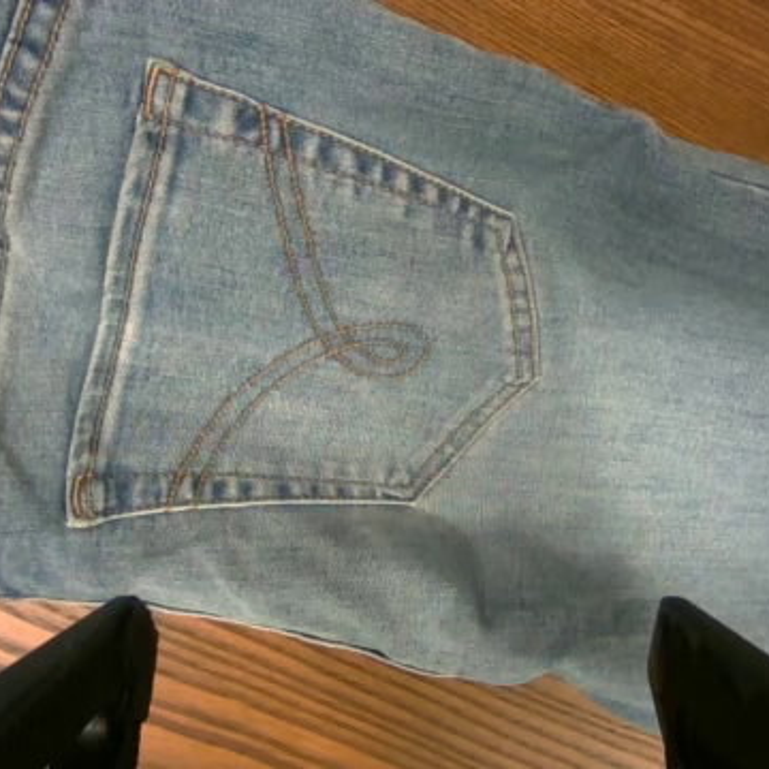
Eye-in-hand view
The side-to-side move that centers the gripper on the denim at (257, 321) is 2 in to the left.
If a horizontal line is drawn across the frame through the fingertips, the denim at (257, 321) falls above it.
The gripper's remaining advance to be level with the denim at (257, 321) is 6 in.
